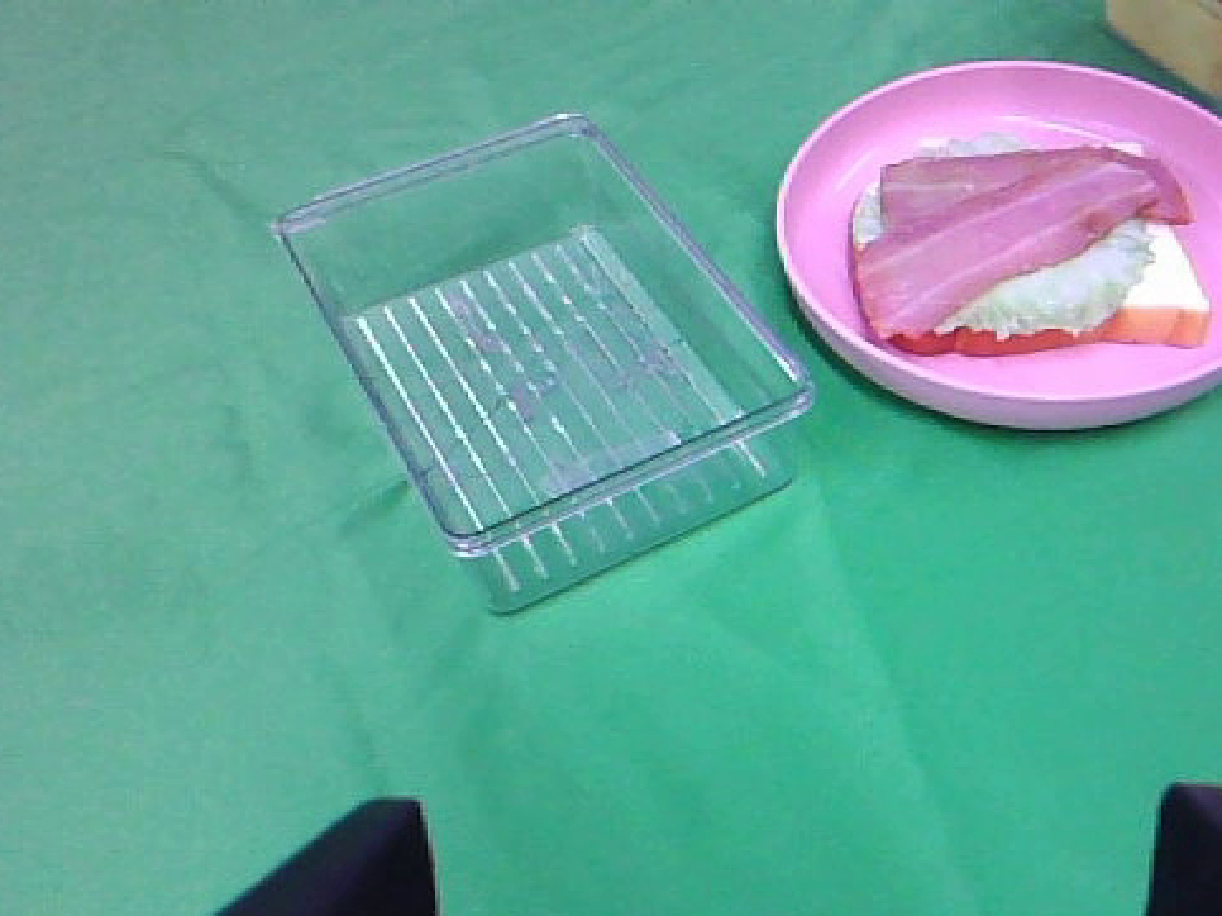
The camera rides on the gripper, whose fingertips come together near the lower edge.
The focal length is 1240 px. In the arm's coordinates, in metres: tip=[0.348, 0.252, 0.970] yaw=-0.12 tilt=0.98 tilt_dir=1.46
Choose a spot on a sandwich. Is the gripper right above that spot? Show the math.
Sandwich: pixel (998, 246)
Where the gripper would land: below the image
Offset right in the image ≈ 0.083 m
Offset up in the image ≈ 0.336 m
Image right, in the arm's axes = (cos(yaw), sin(yaw)) = (cos(-0.12), sin(-0.12)) = (0.993, -0.120)
Image up, in the arm's axes = (-sin(yaw), cos(yaw)) = (0.120, 0.993)
Move = offset right × image right + offset up × image up = 0.083 × (0.993, -0.120) + 0.336 × (0.120, 0.993) = (0.123, 0.324) m
Goal = tip + move = (0.348, 0.252) + (0.123, 0.324) = (0.471, 0.576) m
Length of the move = √(0.123² + 0.324²) = 0.347 m
Lined up (within 0.02 m)? 0.347 ≥ 0.02, so no
